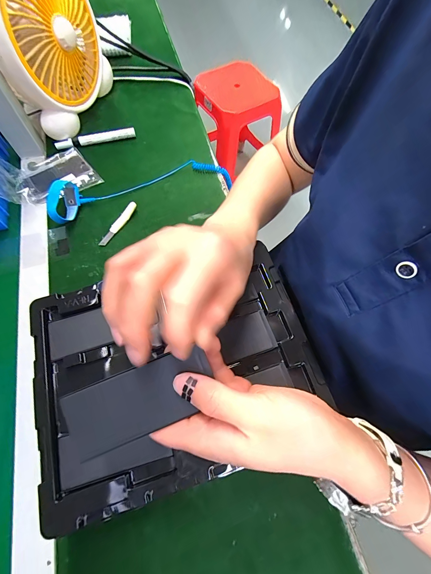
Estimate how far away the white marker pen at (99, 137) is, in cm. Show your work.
Opposite edges: (54, 146), (135, 132)
Real span across the view ≈ 15.3 cm
Apparent span = sqrt((135 - 54)^2 + (146 - 132)^2) = 82 px
Focal length ≈ 270 px
Depth = focal length * real span / apparent span = 270 * 15.3 / 82 = 50.4 cm
